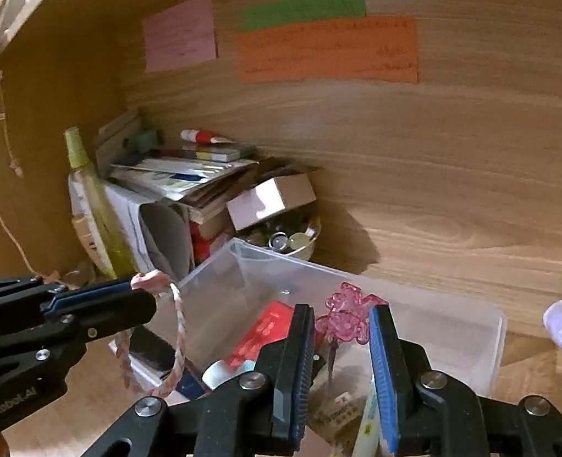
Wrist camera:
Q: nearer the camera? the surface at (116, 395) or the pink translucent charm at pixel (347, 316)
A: the pink translucent charm at pixel (347, 316)
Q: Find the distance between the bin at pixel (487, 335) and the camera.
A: 21.4cm
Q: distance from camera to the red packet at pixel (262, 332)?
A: 29.4cm
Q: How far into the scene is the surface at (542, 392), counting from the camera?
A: 19.8cm
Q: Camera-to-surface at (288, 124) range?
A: 37.4cm
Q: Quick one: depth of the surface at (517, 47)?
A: 20.3cm
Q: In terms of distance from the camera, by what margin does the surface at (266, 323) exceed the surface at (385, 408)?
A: 22.7cm
